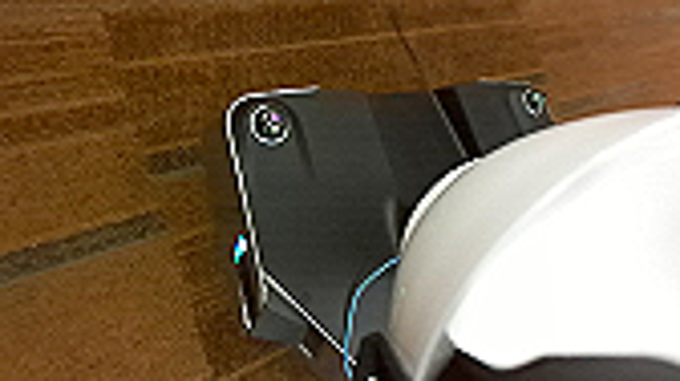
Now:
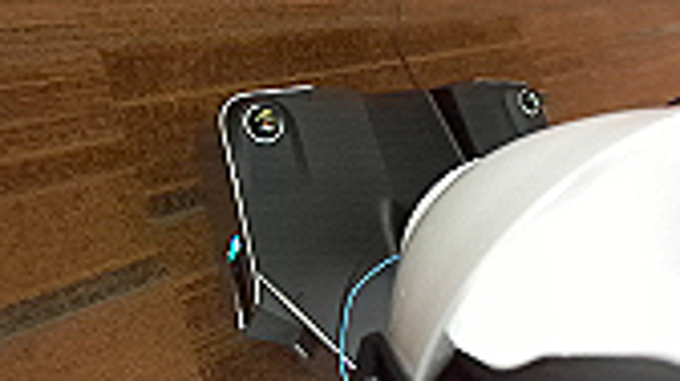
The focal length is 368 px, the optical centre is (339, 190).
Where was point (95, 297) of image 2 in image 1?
[95, 248]
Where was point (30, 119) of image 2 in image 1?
[32, 75]
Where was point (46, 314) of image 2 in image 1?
[48, 261]
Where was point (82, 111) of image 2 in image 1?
[84, 70]
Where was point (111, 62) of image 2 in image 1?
[112, 25]
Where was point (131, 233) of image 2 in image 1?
[131, 188]
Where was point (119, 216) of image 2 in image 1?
[119, 172]
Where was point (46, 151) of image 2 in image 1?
[48, 107]
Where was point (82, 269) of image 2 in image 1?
[83, 221]
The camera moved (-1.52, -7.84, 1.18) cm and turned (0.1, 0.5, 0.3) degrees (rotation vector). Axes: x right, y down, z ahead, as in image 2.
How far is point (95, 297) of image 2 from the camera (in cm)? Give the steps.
Match in image 1: (95, 248)
Lens distortion: small
Corrected for the turn = (95, 248) rotated by (-0.1, -0.5, -0.3) degrees = (91, 250)
Parallax in y = 250 − 297 = -47 px
Pixels from centre = 250 − 190 = 60 px
Depth = (focal length × move down − pixels from centre × move ahead) ÷ parallax = (368 × (-7.84) − 60 × 1.18) ÷ (-47) = (-2885.12 − 70.8) ÷ (-47) = -2955.92 ÷ (-47) = 62.9 cm
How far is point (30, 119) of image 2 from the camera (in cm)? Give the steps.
Match in image 1: (32, 75)
Lens distortion: small
Corrected for the turn = (32, 75) rotated by (-0.1, -0.5, -0.3) degrees = (26, 76)
Parallax in y = 76 − 119 = -43 px
Pixels from centre = 76 − 190 = -114 px
Depth = (focal length × move down − pixels from centre × move ahead) ÷ parallax = (368 × (-7.84) − (-114) × 1.18) ÷ (-43) = (-2885.12 − (-134.52)) ÷ (-43) = -2750.6 ÷ (-43) = 64.0 cm
